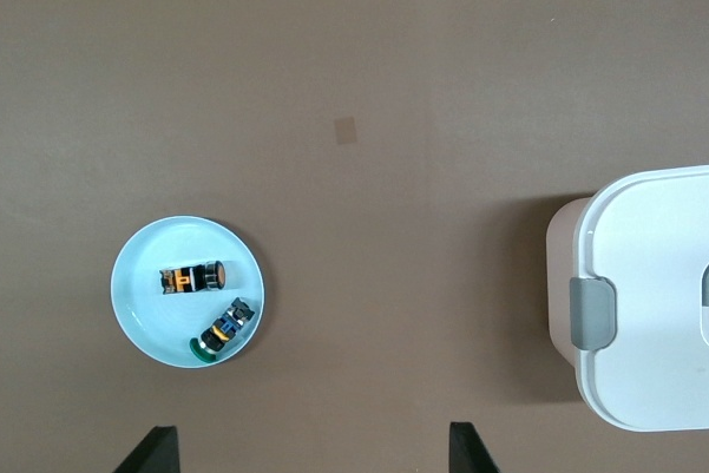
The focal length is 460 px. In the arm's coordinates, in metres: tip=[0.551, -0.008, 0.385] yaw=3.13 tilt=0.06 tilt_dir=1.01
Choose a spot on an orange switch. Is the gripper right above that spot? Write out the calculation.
Orange switch: pixel (191, 280)
Where the gripper would land: (347, 266)
Offset right in the picture ≈ -0.177 m
Offset up in the picture ≈ -0.006 m
Picture right, in the arm's axes = (cos(yaw), sin(yaw)) = (cos(3.13), sin(3.13)) = (-1.000, 0.012)
Picture up, in the arm's axes = (-sin(yaw), cos(yaw)) = (-0.012, -1.000)
Move = offset right · picture right + offset up · picture up = -0.177 · (-1.000, 0.012) + (-0.006) · (-0.012, -1.000) = (0.177, 0.004) m
New position = tip + move = (0.551, -0.008) + (0.177, 0.004) = (0.728, -0.004) m
Length of the move = √(0.177² + 0.004²) = 0.177 m
Lined up (within 0.02 m)? 0.177 ≥ 0.02, so no
